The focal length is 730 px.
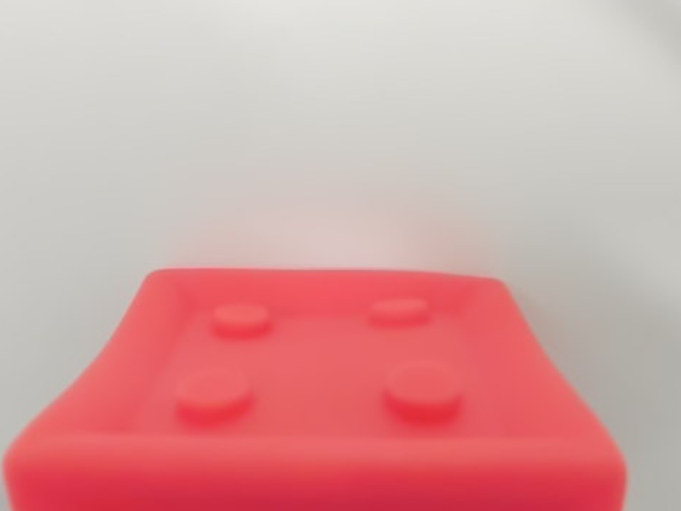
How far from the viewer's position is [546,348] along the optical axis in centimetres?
11.3

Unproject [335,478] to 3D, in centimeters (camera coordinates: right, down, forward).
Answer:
(0.0, 2.0, 6.5)

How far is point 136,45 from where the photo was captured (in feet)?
0.332

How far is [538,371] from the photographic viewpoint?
3.11 inches

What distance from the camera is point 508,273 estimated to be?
11.0 cm

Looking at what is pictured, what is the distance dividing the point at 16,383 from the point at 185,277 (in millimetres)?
34

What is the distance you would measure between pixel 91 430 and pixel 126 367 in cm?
1.2

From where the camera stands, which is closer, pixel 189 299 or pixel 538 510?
pixel 538 510

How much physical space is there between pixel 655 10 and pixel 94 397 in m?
0.087

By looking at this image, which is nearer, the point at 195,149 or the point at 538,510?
the point at 538,510

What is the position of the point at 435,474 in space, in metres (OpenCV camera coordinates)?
(0.008, 0.019, 0.065)

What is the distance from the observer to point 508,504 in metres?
0.066

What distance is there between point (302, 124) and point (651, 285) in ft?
0.188

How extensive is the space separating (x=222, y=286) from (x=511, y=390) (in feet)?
0.142

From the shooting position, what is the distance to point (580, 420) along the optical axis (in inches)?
2.74

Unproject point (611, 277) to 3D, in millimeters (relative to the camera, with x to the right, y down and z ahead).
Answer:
(41, 3, 110)

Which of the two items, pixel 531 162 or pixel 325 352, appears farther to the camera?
pixel 531 162

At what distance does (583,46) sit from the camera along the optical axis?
0.333ft

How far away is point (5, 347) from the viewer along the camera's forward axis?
11.2 centimetres

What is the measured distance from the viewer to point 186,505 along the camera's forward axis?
0.065 metres

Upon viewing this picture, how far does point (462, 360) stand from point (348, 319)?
18mm
